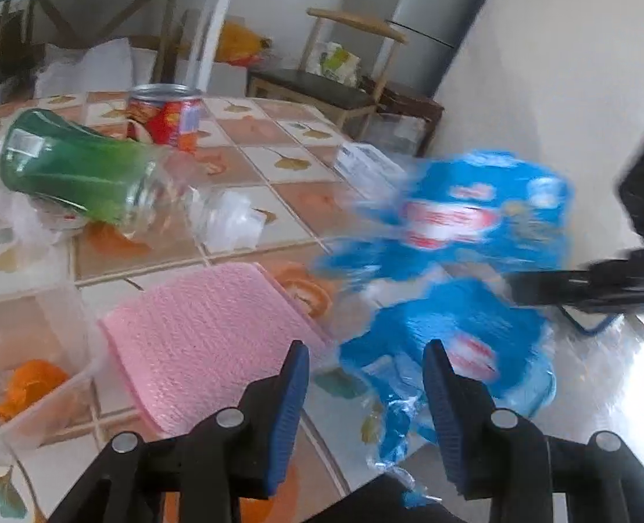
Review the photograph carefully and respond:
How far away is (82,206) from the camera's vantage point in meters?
0.201

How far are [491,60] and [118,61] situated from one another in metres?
1.685

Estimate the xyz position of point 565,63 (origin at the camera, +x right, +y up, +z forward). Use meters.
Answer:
(1.014, 0.868, 1.092)

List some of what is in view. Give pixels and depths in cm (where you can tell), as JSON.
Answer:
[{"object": "bottle", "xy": [77, 174], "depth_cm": 19.2}, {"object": "blue wrapper", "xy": [454, 287]}, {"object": "table", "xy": [268, 206]}]

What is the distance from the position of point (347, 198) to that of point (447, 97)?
5.459 ft

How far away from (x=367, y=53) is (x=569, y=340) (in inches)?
66.31

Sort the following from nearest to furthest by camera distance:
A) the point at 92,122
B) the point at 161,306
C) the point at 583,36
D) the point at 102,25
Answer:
the point at 161,306, the point at 92,122, the point at 583,36, the point at 102,25

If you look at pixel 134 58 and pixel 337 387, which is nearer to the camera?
pixel 337 387

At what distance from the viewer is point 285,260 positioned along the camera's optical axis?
265 millimetres

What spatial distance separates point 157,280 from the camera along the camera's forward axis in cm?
21.4

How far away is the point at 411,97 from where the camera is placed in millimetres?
1342

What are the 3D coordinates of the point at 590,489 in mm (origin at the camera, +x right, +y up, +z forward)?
(55, -48, 47)

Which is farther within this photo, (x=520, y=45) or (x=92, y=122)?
(x=520, y=45)

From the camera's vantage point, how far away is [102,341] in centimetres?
16.9

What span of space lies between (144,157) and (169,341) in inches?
4.65

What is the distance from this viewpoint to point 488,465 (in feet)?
0.201

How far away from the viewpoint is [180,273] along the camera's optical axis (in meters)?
0.225

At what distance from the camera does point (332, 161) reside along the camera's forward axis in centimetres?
44.2
